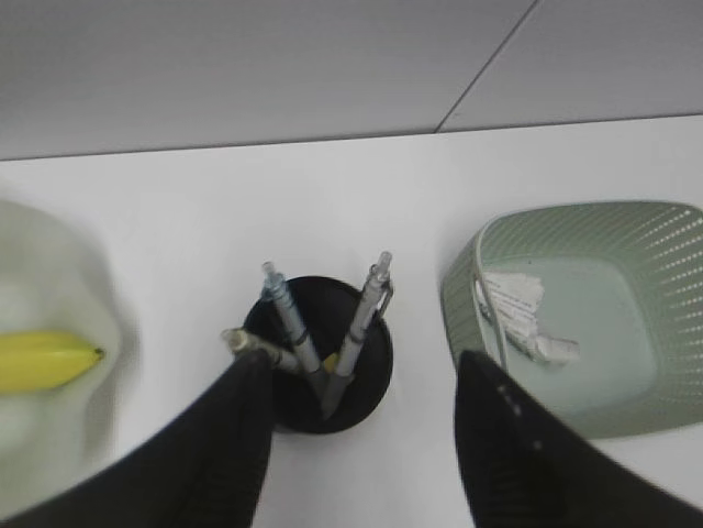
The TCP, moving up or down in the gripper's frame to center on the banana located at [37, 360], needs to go 3.7 inches down.
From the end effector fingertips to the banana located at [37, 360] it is 9.8 inches.
